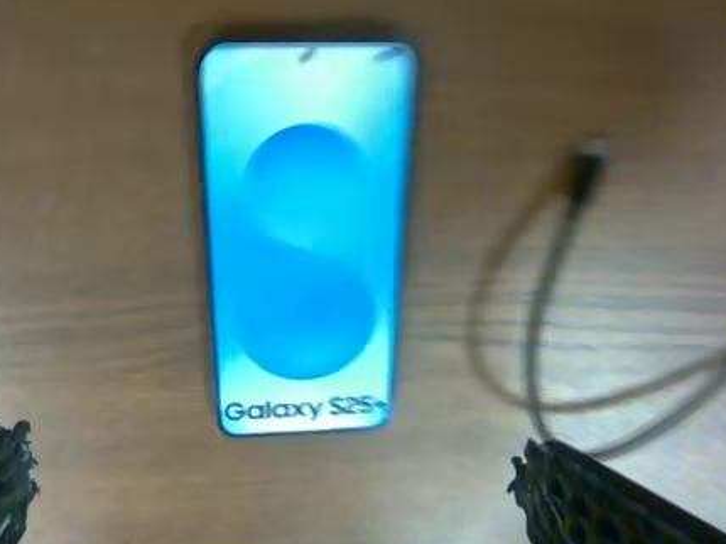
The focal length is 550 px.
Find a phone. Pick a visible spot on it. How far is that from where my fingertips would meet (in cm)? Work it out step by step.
Where the fingertips would meet: at (281, 466), depth ≈ 9.5 cm
Phone: at (306, 100), depth ≈ 19.2 cm
Forward = object depth - fingertip depth = 19.2 - 9.5 = 9.7 cm
Right of the fingertips ≈ 0.8 cm
Down from the fingertips ≈ -9.4 cm
Total distance = √(forward² + right² + down²) = √(9.7² + 0.8² + (-9.4)²) = 13.5 cm
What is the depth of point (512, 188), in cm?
21.9
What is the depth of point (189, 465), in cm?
24.9
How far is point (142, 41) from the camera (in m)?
0.188
